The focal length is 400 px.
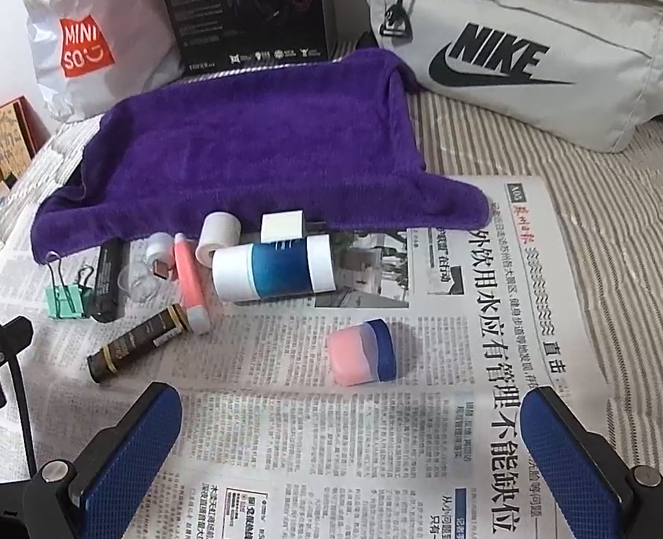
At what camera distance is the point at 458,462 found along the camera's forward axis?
0.600ft

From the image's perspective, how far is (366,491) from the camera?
0.181m

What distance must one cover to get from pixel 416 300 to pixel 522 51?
0.254m

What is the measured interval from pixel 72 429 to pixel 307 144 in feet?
0.995

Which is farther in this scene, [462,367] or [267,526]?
[462,367]

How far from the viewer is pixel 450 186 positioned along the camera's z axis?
0.260m

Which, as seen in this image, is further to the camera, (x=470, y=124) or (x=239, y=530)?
(x=470, y=124)

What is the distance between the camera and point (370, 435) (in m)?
0.196

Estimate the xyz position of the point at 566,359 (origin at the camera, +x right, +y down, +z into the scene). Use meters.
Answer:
(0.140, 0.054, 0.205)

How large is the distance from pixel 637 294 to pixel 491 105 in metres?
0.234

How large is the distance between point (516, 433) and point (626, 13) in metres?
0.354

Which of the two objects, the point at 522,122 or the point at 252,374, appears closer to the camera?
the point at 252,374

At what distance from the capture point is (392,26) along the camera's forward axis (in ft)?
1.171

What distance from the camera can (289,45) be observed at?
0.461 metres

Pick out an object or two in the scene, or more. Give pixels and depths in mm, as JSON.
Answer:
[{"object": "grey Nike pouch", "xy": [545, 34], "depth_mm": 274}, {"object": "pink-and-blue eraser", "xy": [362, 351], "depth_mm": 211}, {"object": "blue-and-white bottle", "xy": [273, 270], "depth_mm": 239}, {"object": "small white block", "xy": [283, 226], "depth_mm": 268}]

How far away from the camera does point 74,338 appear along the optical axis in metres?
0.259

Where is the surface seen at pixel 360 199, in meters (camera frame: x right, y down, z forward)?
(0.020, -0.048, 0.271)

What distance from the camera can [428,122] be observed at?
368mm
